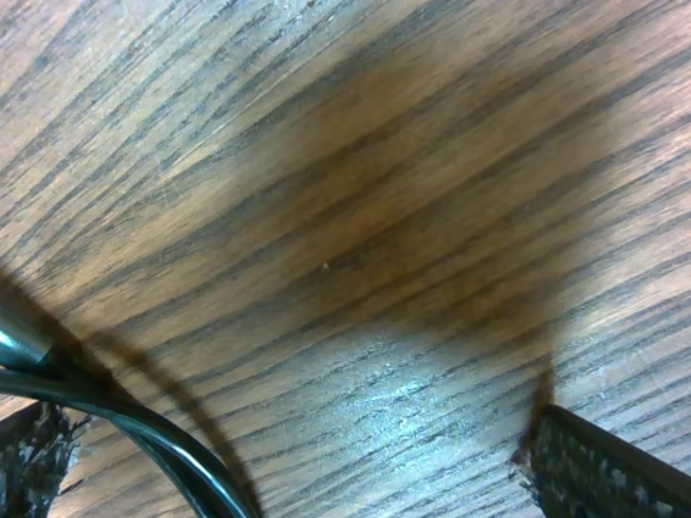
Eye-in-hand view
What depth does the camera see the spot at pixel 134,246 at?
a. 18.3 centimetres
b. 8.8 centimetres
b.
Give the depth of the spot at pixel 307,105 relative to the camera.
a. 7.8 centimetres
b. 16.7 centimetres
a.
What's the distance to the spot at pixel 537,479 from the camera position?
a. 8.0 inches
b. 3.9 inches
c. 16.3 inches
b.
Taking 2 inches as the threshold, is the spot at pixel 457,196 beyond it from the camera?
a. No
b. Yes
b.
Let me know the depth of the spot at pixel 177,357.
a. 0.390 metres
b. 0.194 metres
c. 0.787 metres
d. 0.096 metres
d.
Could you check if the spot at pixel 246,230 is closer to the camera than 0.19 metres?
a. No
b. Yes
b.
